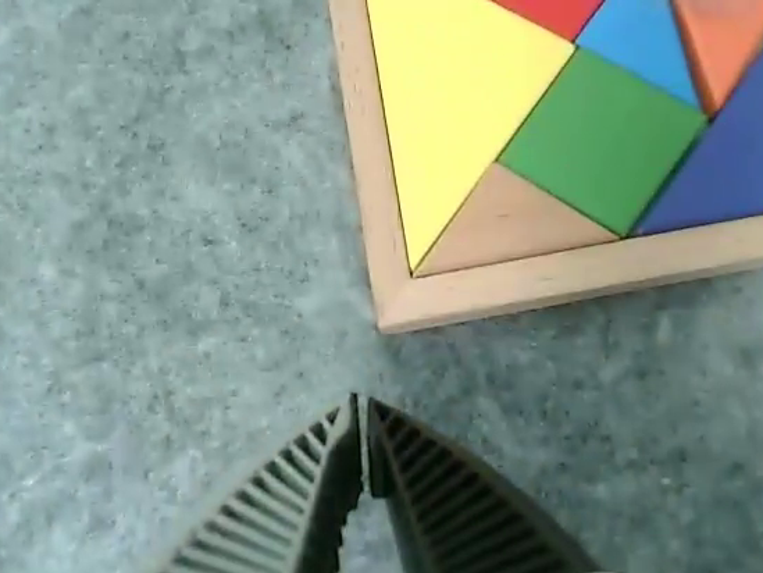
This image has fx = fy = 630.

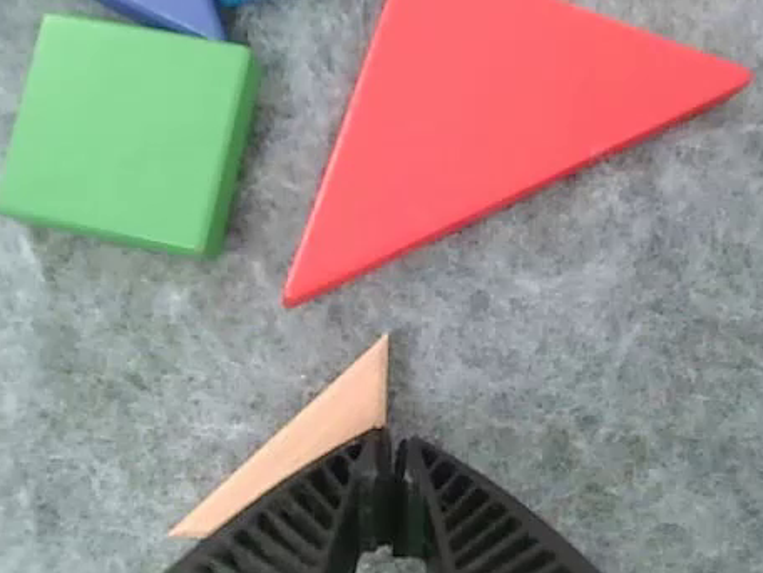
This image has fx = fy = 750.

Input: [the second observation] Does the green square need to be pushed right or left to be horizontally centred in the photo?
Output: right
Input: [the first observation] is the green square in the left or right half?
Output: right
